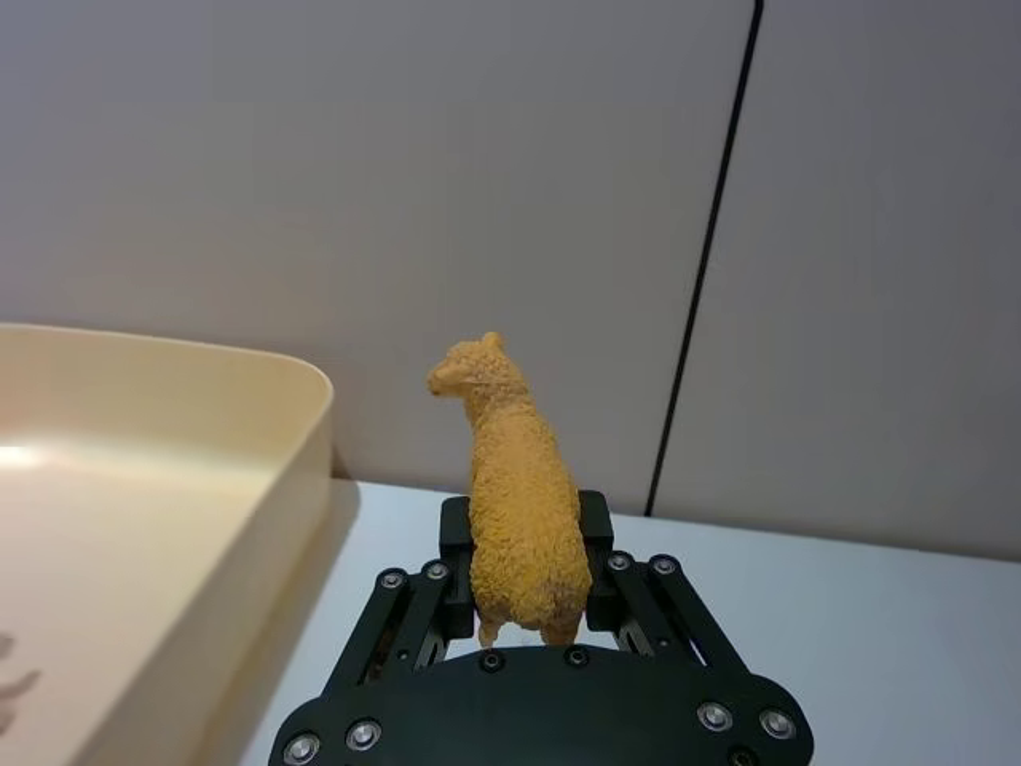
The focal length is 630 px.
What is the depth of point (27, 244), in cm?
34.7
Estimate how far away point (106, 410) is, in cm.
37.3
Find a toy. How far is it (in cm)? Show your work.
Pixel: (530, 565)
Edges: (470, 499), (572, 479)
Span in pixels = √((572 − 470)² + (499 − 479)²) = 104 px
True span ≈ 2.7 cm
Distance = focal length × true span ÷ span in pixels = 630 × 2.7 ÷ 104 = 16.4 cm
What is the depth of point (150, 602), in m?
0.30
